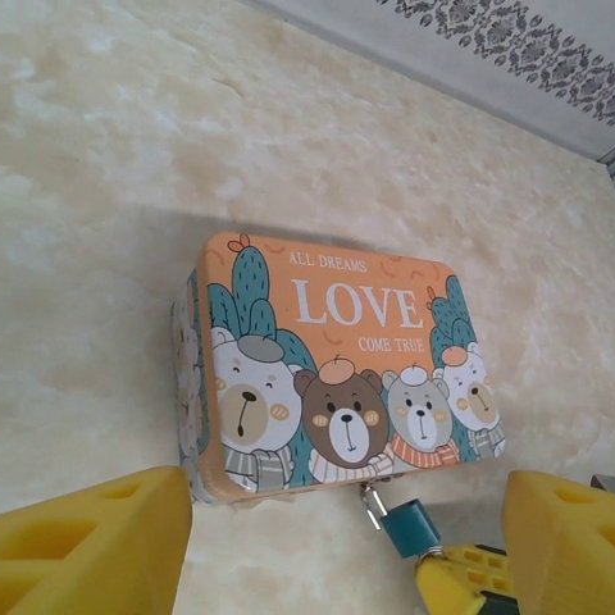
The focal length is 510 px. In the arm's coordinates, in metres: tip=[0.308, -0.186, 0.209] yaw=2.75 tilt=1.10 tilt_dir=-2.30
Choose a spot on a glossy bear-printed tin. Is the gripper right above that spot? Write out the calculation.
Glossy bear-printed tin: at (329, 365)
Going straight down, the gripper lands at: (121, 563)
Offset right in the image ≈ 0.066 m
Offset up in the image ≈ 0.090 m
Image right, in the arm's axes = (cos(yaw), sin(yaw)) = (cos(2.75), sin(2.75)) = (-0.924, 0.382)
Image up, in the arm's axes = (-sin(yaw), cos(yaw)) = (-0.382, -0.924)
Move = offset right × image right + offset up × image up = 0.066 × (-0.924, 0.382) + 0.090 × (-0.382, -0.924) = (-0.095, -0.058) m
Goal = tip + move = (0.308, -0.186) + (-0.095, -0.058) = (0.213, -0.244) m
Distance to move = √((-0.095)² + (-0.058)²) = 0.111 m
Lined up (within 0.02 m)? 0.111 ≥ 0.02, so no
